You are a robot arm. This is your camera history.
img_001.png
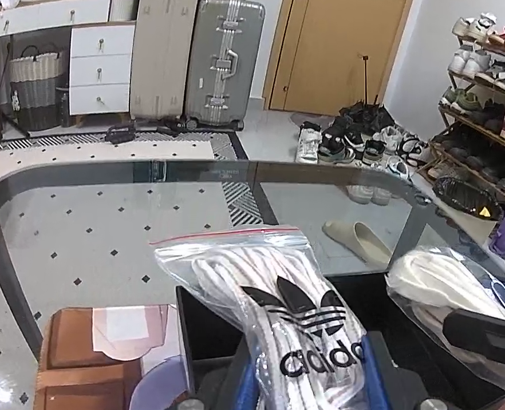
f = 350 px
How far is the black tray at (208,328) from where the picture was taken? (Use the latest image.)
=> Approx. 0.7 ft.
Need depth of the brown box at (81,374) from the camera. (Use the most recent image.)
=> Approx. 0.7 ft.
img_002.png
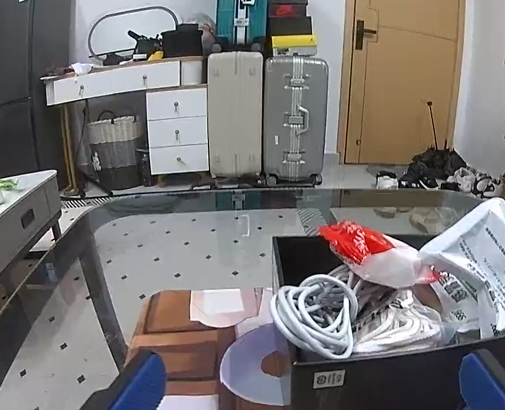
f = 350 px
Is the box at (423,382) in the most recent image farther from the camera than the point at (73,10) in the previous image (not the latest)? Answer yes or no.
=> No.
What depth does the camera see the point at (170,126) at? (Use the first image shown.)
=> Approx. 6.1 ft.
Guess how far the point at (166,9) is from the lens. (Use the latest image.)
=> Approx. 6.6 ft.
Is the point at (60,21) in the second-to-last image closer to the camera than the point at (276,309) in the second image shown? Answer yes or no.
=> No.
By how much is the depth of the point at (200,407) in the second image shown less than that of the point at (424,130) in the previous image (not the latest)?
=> 6.5 ft.
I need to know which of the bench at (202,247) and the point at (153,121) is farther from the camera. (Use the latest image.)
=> The point at (153,121).
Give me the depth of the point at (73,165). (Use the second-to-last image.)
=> Approx. 1.6 ft.
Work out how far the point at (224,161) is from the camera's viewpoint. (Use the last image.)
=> Approx. 6.6 ft.
